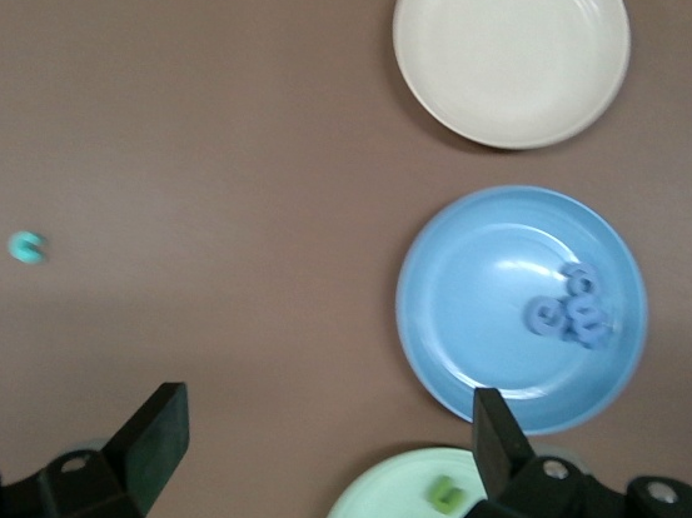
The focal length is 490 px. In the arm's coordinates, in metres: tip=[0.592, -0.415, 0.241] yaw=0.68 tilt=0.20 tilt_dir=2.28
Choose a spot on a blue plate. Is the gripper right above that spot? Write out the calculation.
Blue plate: pixel (492, 253)
Where the gripper would land: (353, 333)
Error right in the image ≈ 0.119 m
Error up in the image ≈ 0.064 m
Image right, in the arm's axes = (cos(yaw), sin(yaw)) = (cos(0.68), sin(0.68)) = (0.778, 0.629)
Image up, in the arm's axes = (-sin(yaw), cos(yaw)) = (-0.629, 0.778)
Move = error right * image right + error up * image up = 0.119 * (0.778, 0.629) + 0.064 * (-0.629, 0.778) = (0.052, 0.125) m
New position = tip + move = (0.592, -0.415) + (0.052, 0.125) = (0.644, -0.290) m
Distance to move = sqrt(0.052^2 + 0.125^2) = 0.135 m
Lined up (within 0.02 m)? 0.135 >= 0.02, so no
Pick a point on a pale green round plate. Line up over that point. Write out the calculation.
Pale green round plate: pixel (389, 493)
Where the gripper would land: (353, 333)
Error right in the image ≈ 0.027 m
Error up in the image ≈ -0.129 m
Image right, in the arm's axes = (cos(yaw), sin(yaw)) = (cos(0.68), sin(0.68)) = (0.778, 0.629)
Image up, in the arm's axes = (-sin(yaw), cos(yaw)) = (-0.629, 0.778)
Move = error right * image right + error up * image up = 0.027 * (0.778, 0.629) + (-0.129) * (-0.629, 0.778) = (0.102, -0.083) m
New position = tip + move = (0.592, -0.415) + (0.102, -0.083) = (0.694, -0.498) m
Distance to move = sqrt(0.102^2 + (-0.083)^2) = 0.132 m
Lined up already (within 0.02 m)? 0.132 >= 0.02, so no
